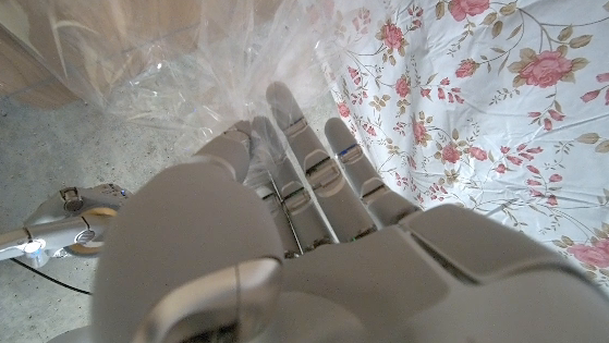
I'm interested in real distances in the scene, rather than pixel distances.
How far is point (544,135) to point (457,161)?
Answer: 7.1 inches
Depth reading at point (365,133)?
Answer: 36.6 inches
camera-to-point (457,161) minus camera-to-point (35,56)?
Answer: 13.5 inches
which one is more distant point (544,135) or point (450,101)
Answer: point (450,101)
how far away is point (425,102) from the camera in this shot
Answer: 26.4 inches
From this vantage point, how far off is point (166,157)?
Answer: 29.6 inches
